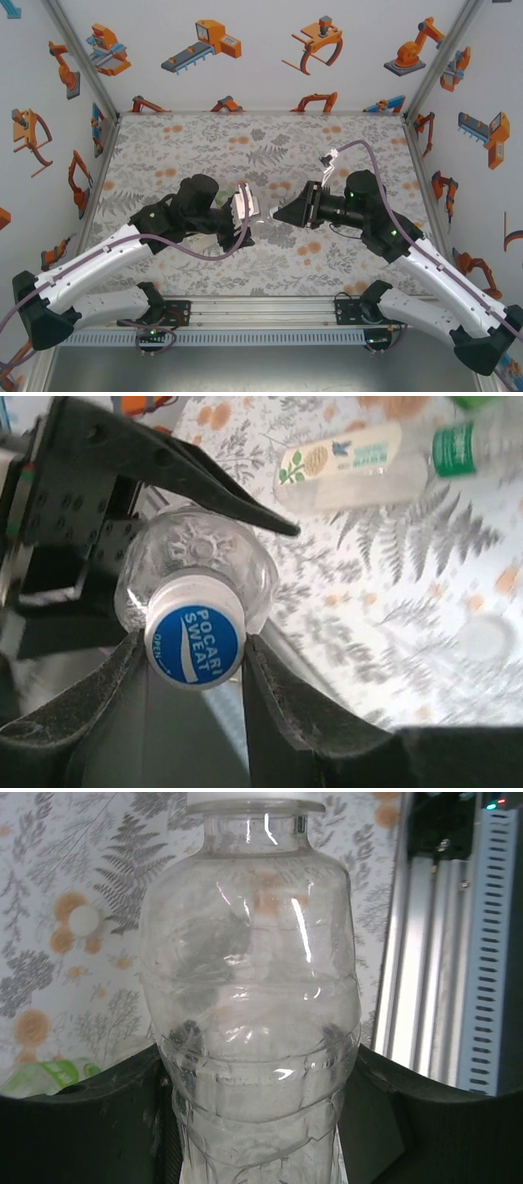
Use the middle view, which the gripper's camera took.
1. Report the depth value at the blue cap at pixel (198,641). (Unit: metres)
0.132 metres.
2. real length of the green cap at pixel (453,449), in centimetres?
3.7 centimetres.
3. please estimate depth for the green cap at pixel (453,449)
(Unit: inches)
13.5 inches.
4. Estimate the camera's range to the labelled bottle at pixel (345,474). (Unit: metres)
0.393 metres.
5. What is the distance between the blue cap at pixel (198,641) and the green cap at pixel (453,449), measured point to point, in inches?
11.9 inches.
